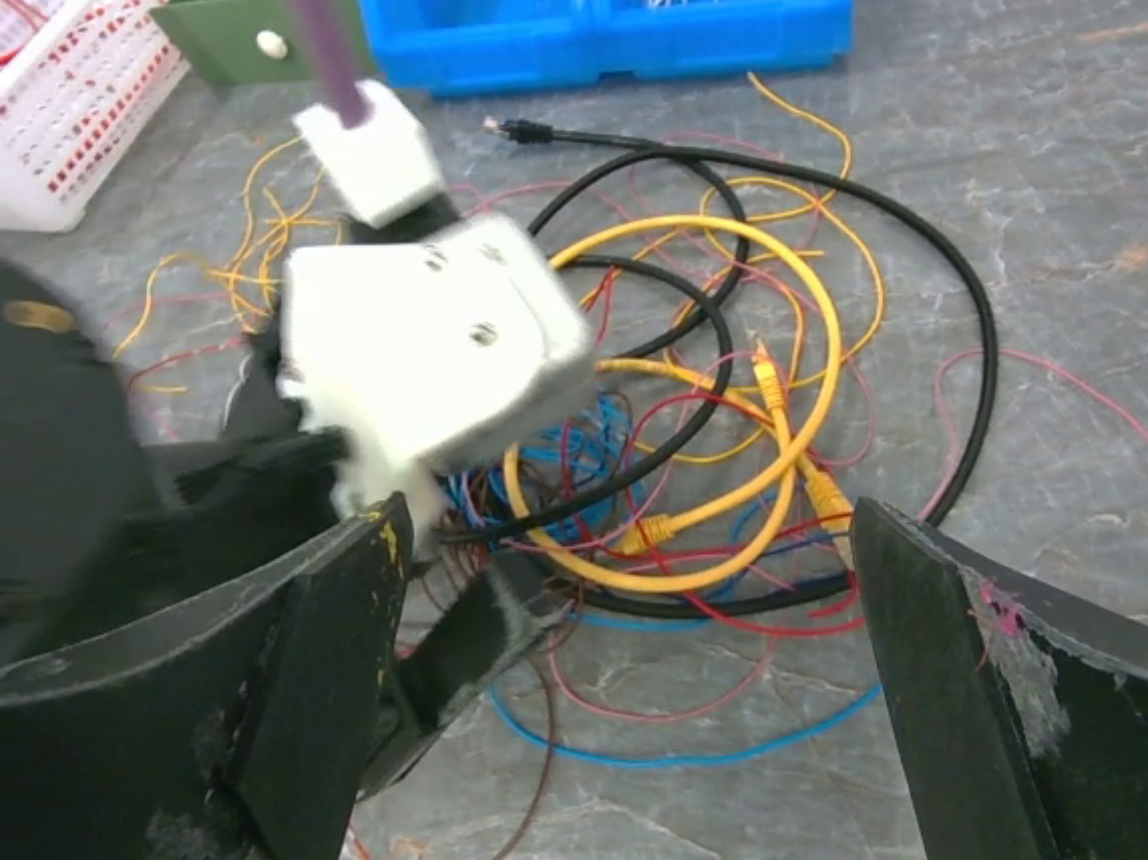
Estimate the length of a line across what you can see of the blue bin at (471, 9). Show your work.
Physical span ~ 30.1 cm
Edge pixels: (362, 12), (851, 12)
Span in pixels = 851 - 362 = 489 px
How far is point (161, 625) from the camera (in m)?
0.090
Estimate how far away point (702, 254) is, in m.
0.435
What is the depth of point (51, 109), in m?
0.526
